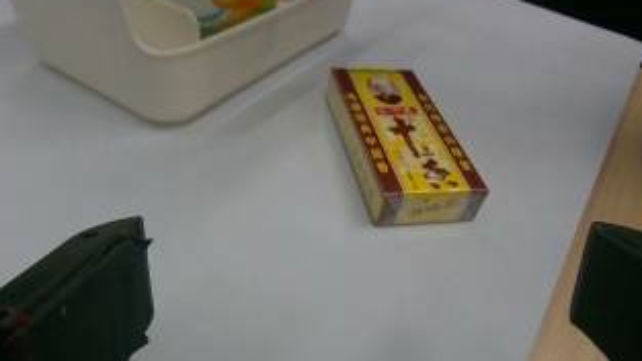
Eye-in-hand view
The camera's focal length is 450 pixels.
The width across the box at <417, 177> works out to 6.2 centimeters.
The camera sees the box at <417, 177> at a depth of 22.5 centimeters.
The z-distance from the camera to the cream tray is 22.0 centimeters.
